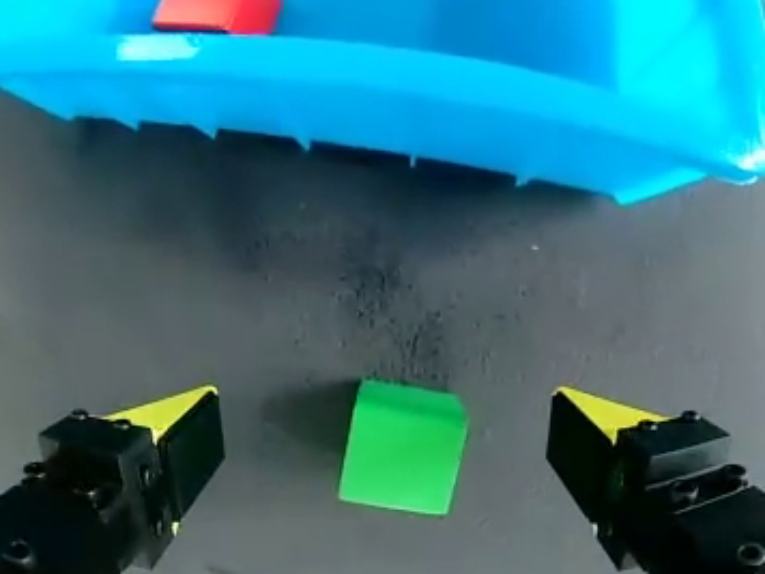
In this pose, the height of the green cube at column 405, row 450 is 2.9 centimeters.
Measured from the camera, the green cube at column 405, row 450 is 10.8 centimeters away.
